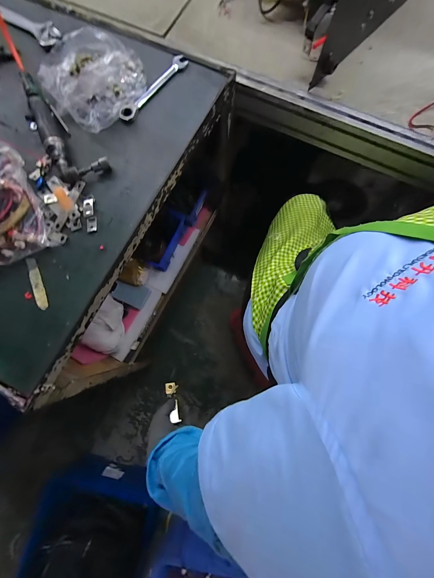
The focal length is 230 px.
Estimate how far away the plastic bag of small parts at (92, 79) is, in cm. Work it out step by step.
Edges: (63, 35), (132, 103)
Real size across the line of sight ≈ 20.1 cm
Size in the image = sqrt((132 - 63)^2 + (103 - 35)^2) = 97 px
Distance from the camera = focal length * real size / size in the image = 230 * 20.1 / 97 = 47.7 cm
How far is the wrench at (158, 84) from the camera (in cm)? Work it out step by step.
Edges: (121, 120), (185, 57)
Real size across the line of sight ≈ 19.5 cm
Size in the image = sqrt((185 - 121)^2 + (120 - 57)^2) = 90 px
Distance from the camera = focal length * real size / size in the image = 230 * 19.5 / 90 = 49.8 cm
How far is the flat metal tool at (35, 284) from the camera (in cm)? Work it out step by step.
Edges: (28, 258), (44, 310)
Real size across the line of sight ≈ 10.2 cm
Size in the image = sqrt((44 - 28)^2 + (310 - 258)^2) = 54 px
Distance from the camera = focal length * real size / size in the image = 230 * 10.2 / 54 = 43.4 cm
